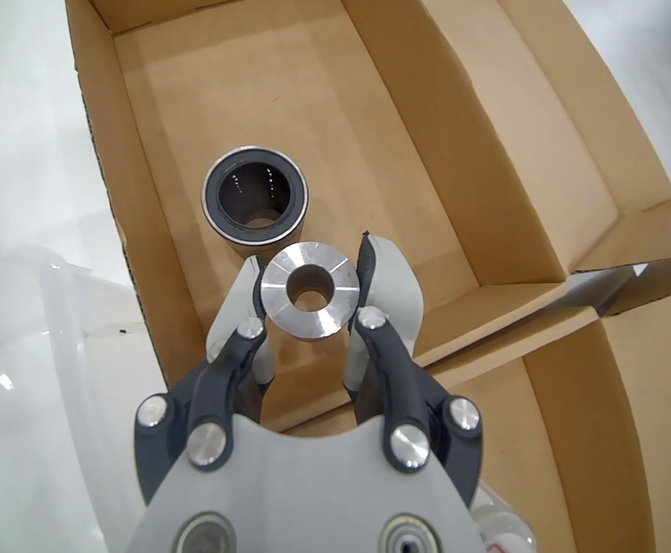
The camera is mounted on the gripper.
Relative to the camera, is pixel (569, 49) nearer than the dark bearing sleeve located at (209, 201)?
no

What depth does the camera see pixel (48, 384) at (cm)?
16.6 cm

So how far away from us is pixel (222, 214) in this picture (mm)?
122 mm

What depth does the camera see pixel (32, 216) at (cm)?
17.3 cm

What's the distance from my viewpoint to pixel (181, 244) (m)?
0.182 m

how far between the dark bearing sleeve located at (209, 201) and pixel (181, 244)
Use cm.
7.8 cm

